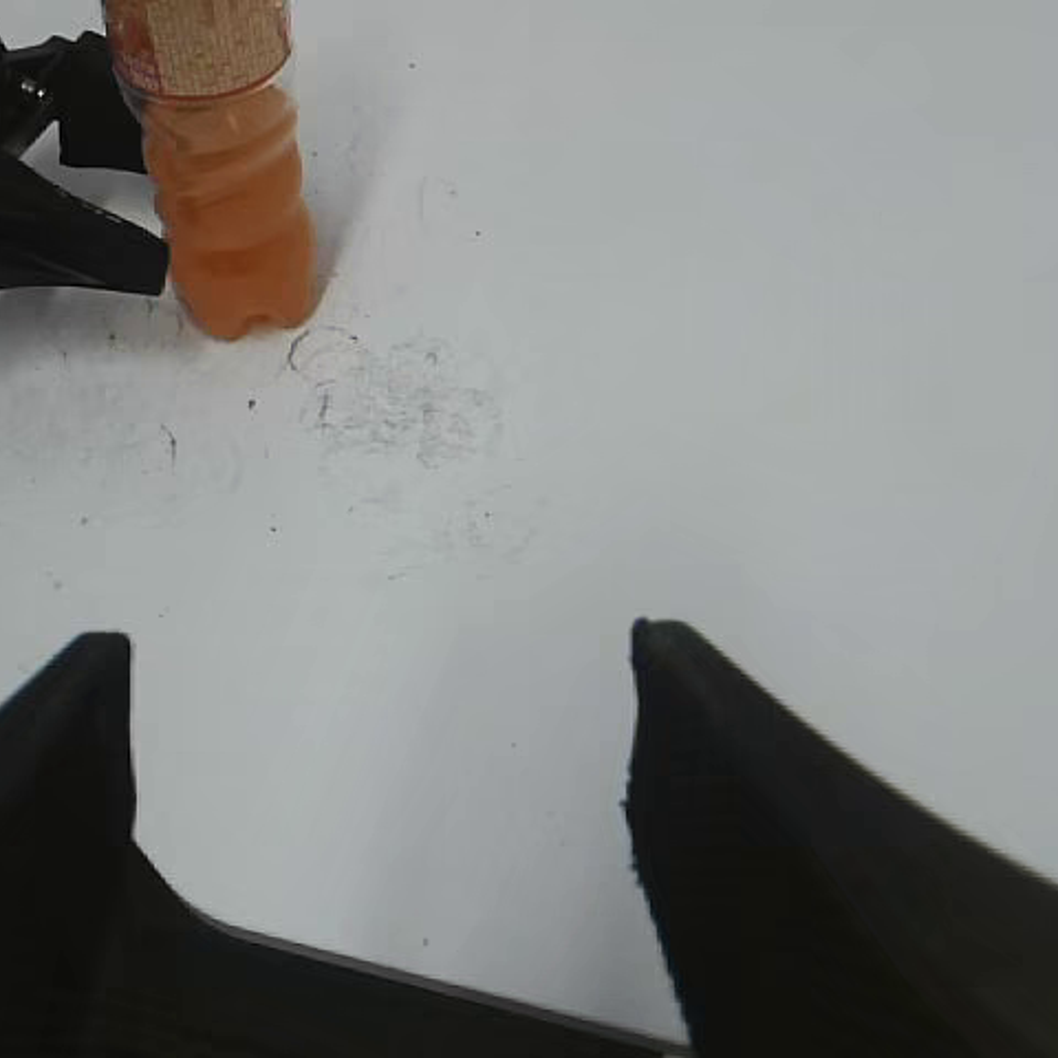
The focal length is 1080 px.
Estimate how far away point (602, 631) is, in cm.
36.0
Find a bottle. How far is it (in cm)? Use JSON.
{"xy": [199, 65], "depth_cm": 32.2}
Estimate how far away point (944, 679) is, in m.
0.349
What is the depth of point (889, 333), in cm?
43.1
